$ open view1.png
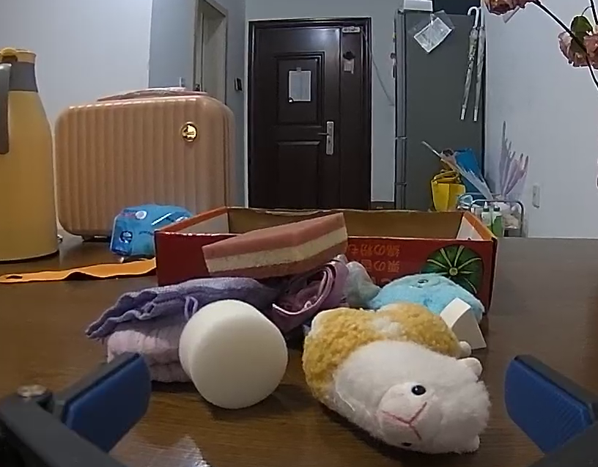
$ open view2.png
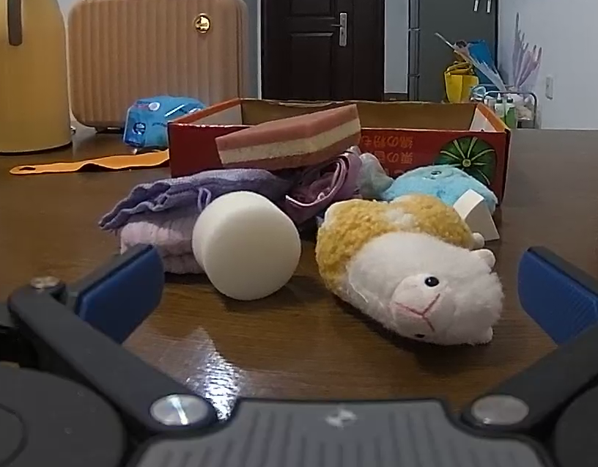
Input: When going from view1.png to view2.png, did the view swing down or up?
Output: Down.
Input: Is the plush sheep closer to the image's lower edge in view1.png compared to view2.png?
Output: Yes.
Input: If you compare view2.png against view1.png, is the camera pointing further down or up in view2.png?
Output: Down.
